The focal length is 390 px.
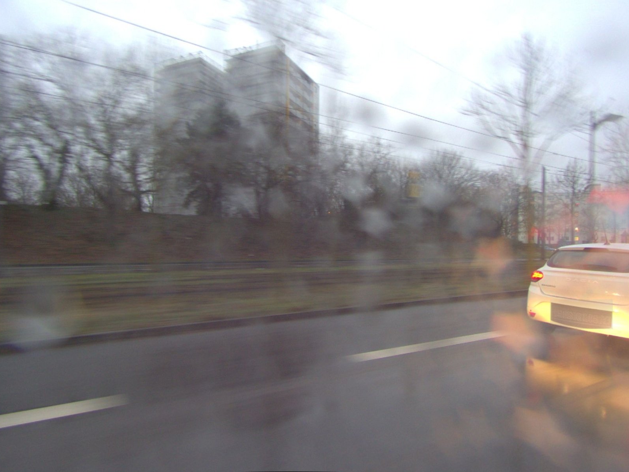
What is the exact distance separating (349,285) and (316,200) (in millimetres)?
33742

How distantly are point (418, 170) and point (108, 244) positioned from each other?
2217cm

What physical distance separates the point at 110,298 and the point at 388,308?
5.87 metres

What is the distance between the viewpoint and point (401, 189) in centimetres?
1248

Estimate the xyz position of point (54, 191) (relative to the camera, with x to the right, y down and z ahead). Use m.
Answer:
(-19.37, -3.20, 27.87)

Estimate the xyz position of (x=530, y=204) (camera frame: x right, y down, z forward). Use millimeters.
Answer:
(7463, -1052, 13879)

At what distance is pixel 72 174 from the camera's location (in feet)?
102

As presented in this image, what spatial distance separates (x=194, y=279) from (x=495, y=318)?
8721mm

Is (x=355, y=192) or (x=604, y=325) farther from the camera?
(x=355, y=192)

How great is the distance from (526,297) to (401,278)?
7.03 m

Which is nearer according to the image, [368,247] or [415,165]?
[415,165]

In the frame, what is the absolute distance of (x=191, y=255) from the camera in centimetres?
2752

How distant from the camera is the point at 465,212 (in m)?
63.7

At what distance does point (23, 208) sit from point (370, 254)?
2807 centimetres

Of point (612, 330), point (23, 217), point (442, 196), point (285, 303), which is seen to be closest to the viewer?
point (612, 330)

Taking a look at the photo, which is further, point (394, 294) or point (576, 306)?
point (394, 294)

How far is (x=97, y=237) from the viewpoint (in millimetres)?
26175

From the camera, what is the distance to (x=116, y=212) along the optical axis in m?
30.2

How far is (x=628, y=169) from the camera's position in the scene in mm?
19027

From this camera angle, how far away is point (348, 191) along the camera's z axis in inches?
1662

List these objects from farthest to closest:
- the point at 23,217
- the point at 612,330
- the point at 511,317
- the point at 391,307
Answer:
the point at 23,217
the point at 391,307
the point at 511,317
the point at 612,330

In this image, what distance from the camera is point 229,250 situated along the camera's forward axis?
3050cm

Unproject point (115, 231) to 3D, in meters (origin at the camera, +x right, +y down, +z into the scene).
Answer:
(-14.72, -0.35, 27.90)
